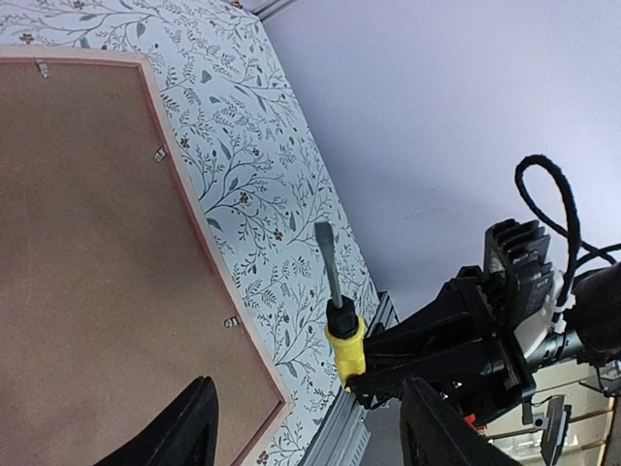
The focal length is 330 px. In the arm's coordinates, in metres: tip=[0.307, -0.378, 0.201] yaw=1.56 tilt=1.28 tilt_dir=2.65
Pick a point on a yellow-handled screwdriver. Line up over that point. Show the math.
Yellow-handled screwdriver: at (343, 327)
Where the gripper would land: (87, 380)
Offset right in the picture ≈ 0.043 m
Offset up in the picture ≈ 0.033 m
Picture right, in the arm's axes = (cos(yaw), sin(yaw)) = (cos(1.56), sin(1.56)) = (0.011, 1.000)
Picture up, in the arm's axes = (-sin(yaw), cos(yaw)) = (-1.000, 0.011)
Move = offset right × picture right + offset up × picture up = 0.043 × (0.011, 1.000) + 0.033 × (-1.000, 0.011) = (-0.033, 0.043) m
Target = tip + move = (0.307, -0.378) + (-0.033, 0.043) = (0.274, -0.335) m
Length of the move = √((-0.033)² + 0.043²) = 0.054 m
Lined up before moving (within 0.02 m)? 0.054 ≥ 0.02, so no
